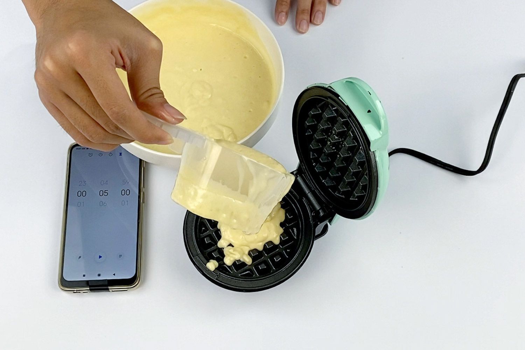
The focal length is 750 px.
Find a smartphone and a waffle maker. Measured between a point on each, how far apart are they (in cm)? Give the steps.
Smartphone: pixel (101, 221), depth ≈ 75.3 cm
Waffle maker: pixel (316, 188), depth ≈ 71.7 cm
Difference across the image ≈ 21.7 cm
Depth difference = 75.3 − 71.7 = 3.6 cm
Total distance = √(difference across the image² + depth difference²) = √(21.7² + 3.6²) = 22.0 cm
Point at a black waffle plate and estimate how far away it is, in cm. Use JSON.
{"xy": [334, 153], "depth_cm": 68.9}
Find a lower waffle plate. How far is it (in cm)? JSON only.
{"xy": [263, 259], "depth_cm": 73.1}
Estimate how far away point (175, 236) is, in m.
0.762
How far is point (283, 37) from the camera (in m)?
0.838
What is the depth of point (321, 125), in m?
0.680
